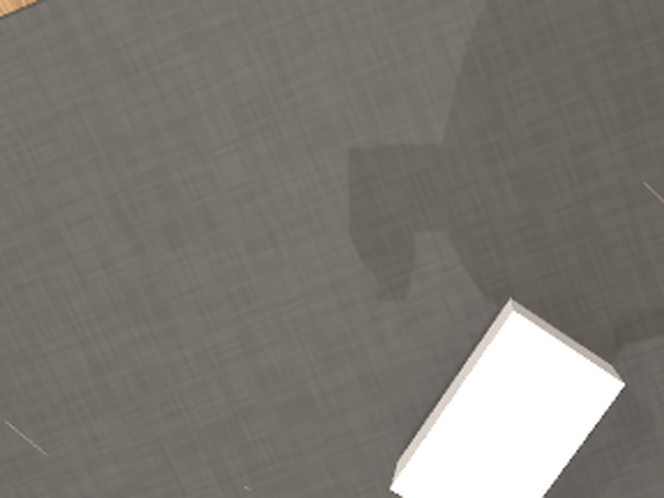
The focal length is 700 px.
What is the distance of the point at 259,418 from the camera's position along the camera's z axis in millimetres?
216

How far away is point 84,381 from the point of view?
226mm

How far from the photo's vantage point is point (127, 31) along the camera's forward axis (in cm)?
21.2

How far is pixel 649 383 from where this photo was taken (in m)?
0.19

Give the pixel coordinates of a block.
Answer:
[506, 427]

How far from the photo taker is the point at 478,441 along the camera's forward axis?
0.18 metres

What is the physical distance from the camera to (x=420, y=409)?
20.6 cm

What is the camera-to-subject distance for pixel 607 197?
18.8 centimetres

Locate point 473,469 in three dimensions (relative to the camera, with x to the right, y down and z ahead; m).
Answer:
(0.039, 0.061, 0.185)

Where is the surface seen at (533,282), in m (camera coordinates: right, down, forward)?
(0.059, 0.010, 0.195)

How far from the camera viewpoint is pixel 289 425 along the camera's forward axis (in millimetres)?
215
